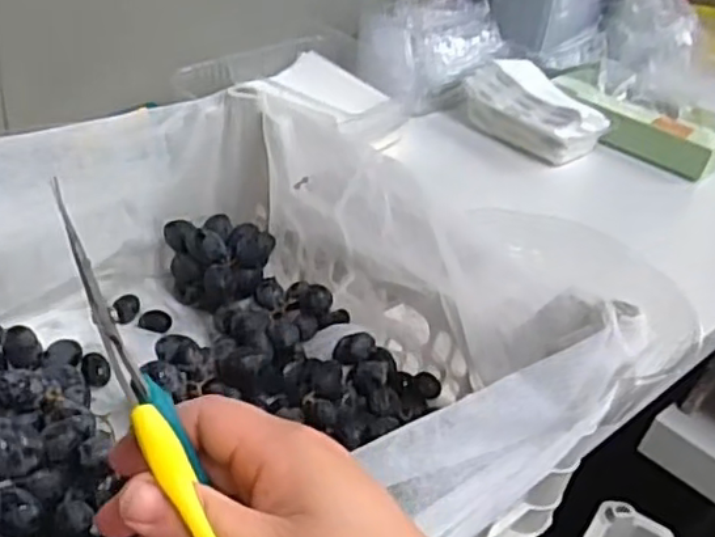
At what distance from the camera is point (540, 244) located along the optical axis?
780 mm

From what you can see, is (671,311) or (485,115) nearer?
(671,311)

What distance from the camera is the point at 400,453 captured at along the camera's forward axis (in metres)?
0.377

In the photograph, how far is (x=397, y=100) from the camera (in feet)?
3.354

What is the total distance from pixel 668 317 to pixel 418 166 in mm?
409

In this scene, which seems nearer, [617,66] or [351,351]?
[351,351]

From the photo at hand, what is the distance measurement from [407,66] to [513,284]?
1.260ft

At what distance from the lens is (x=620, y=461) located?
0.989 metres

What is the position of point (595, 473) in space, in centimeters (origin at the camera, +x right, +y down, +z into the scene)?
(29.2, 25.8, 101.4)

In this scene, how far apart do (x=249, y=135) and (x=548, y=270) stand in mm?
304

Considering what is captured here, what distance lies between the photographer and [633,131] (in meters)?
1.045

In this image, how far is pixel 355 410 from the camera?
21.28 inches

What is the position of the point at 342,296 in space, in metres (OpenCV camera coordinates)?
(-0.014, 0.023, 0.625)

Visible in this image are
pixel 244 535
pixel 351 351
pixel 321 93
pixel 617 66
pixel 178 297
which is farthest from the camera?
pixel 617 66

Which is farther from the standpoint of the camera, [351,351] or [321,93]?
[321,93]

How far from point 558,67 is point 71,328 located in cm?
78.6

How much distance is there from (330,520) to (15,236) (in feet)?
1.173

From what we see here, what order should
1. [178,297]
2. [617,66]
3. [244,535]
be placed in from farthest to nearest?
[617,66], [178,297], [244,535]

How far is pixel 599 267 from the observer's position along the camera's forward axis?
0.737 m

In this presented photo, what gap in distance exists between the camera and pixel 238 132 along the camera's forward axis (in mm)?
637

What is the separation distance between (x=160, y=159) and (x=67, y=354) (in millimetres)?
167

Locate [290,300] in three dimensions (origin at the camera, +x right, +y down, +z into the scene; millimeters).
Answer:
(-52, 25, 600)

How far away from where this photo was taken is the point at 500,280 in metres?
0.773
